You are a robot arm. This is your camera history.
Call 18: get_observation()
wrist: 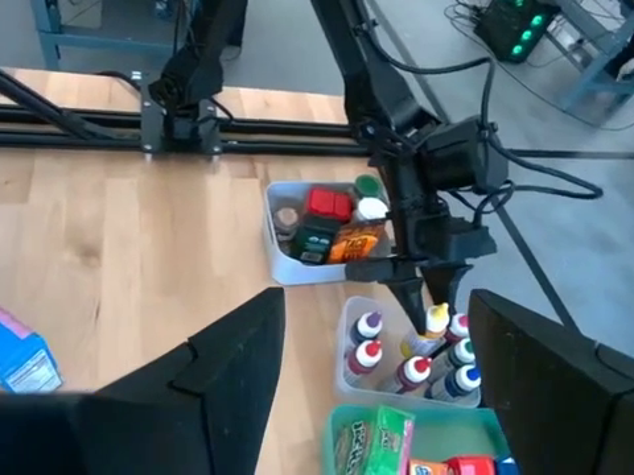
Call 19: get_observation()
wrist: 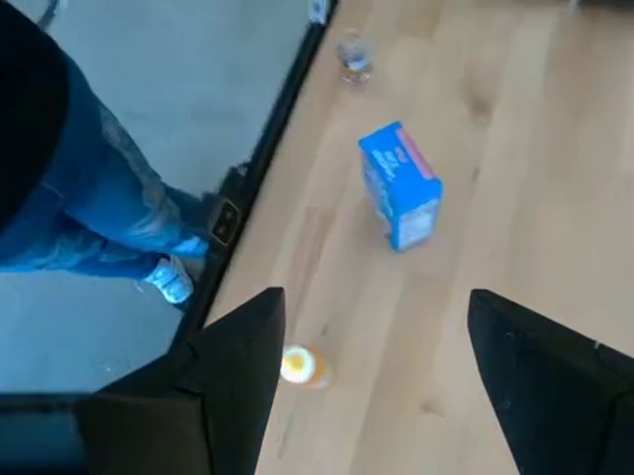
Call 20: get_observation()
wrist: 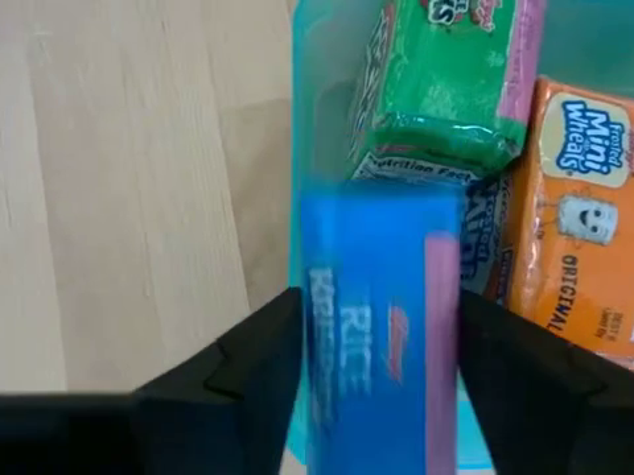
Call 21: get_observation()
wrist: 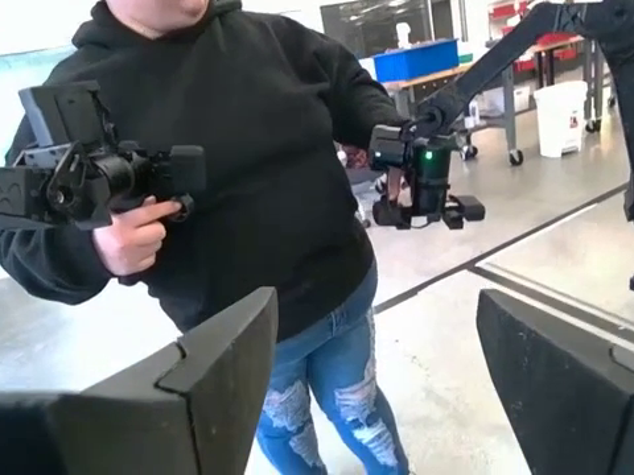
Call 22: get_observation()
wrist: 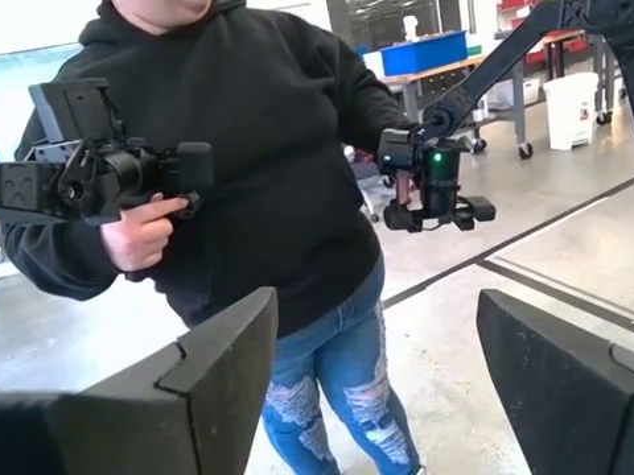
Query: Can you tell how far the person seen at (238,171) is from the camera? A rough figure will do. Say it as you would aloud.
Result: fifty-five centimetres
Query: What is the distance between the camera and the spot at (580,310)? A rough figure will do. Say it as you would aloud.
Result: one hundred eighty-three centimetres
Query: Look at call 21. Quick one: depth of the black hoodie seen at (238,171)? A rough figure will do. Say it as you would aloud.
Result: fifty-five centimetres
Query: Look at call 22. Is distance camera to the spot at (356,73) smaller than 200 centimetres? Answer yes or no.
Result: yes
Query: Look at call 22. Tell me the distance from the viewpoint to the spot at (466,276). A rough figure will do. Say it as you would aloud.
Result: two hundred thirty-two centimetres
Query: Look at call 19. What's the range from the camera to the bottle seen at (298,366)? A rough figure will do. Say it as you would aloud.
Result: thirty-three centimetres
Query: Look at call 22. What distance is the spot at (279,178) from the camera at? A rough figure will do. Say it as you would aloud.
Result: fifty-eight centimetres
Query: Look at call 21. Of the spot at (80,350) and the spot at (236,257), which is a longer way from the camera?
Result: the spot at (80,350)
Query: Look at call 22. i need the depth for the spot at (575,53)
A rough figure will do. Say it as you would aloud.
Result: four hundred twenty centimetres
